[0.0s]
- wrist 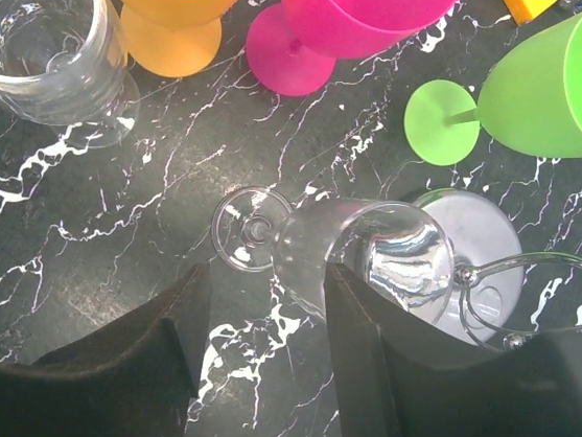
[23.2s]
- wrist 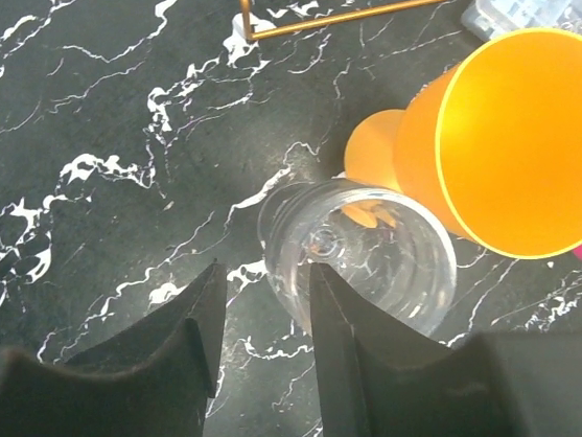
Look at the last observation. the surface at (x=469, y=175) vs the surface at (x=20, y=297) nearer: The surface at (x=469, y=175)
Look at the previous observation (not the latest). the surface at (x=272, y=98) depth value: 36.2 centimeters
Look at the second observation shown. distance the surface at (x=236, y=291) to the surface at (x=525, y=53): 23.3 centimeters
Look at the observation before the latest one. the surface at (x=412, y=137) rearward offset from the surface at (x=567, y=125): 15.1 centimeters
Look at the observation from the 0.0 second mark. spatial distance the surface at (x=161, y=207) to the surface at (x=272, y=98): 12.3 centimeters
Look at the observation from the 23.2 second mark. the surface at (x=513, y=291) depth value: 35.3 centimeters
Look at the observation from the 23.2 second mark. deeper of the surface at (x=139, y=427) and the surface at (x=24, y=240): The surface at (x=24, y=240)
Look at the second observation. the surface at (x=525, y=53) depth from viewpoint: 17.9 centimeters
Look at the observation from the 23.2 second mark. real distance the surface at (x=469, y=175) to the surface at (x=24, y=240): 29.6 centimeters
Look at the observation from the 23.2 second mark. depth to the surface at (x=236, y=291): 33.2 centimeters
